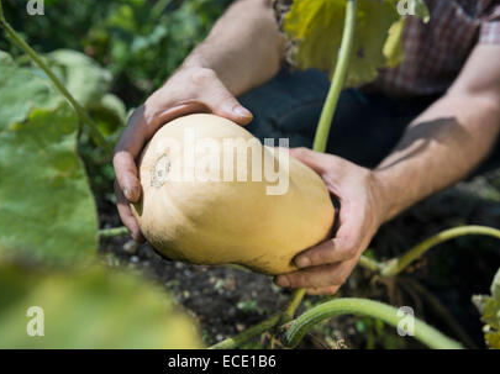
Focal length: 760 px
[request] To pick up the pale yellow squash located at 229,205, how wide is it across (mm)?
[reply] 123 mm
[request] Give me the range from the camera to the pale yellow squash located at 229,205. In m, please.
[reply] 0.668 m
